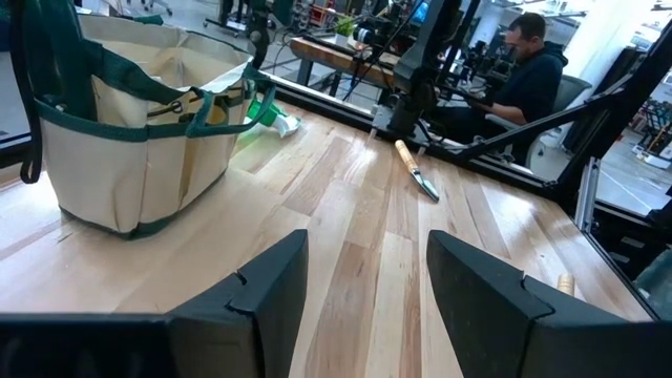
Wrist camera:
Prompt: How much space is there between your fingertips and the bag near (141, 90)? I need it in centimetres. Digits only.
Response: 20.1

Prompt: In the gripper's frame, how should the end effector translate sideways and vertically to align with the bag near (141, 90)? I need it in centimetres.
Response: left by 14.2, then up by 4.2

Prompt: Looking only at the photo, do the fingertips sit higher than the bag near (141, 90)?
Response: no

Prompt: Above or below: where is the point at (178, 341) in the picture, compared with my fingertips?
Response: below

